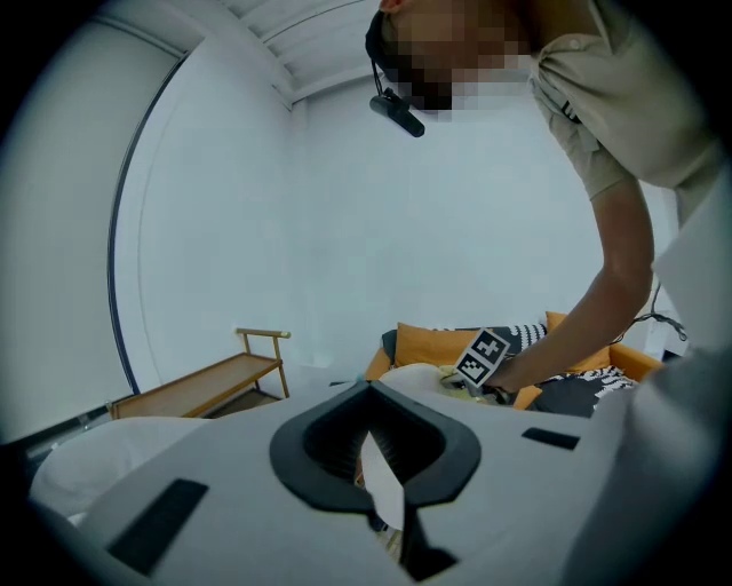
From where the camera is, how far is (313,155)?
1.10m

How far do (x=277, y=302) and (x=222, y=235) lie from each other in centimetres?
53.8

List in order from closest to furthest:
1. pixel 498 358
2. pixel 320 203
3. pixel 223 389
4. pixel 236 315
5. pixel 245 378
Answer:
pixel 498 358, pixel 223 389, pixel 245 378, pixel 236 315, pixel 320 203

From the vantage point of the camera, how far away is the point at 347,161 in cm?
104.8

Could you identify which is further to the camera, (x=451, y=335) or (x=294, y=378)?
(x=294, y=378)

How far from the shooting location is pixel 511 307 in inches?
34.79

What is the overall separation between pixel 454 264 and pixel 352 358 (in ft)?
3.07

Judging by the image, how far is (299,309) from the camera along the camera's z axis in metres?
1.27

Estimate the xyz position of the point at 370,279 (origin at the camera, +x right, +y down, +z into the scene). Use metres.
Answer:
(0.028, -0.093, 1.113)

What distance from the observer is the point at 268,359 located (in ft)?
2.29

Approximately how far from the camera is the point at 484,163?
824 mm

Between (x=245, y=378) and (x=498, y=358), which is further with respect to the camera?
(x=245, y=378)

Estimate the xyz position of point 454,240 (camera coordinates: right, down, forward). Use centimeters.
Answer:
(53.3, -31.9, 94.6)

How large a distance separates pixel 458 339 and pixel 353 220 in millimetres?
951

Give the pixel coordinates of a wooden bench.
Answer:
[195,382]

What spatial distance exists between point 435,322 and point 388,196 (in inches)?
33.54

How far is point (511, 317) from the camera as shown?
2.908 feet

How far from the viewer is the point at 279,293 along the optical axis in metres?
1.11
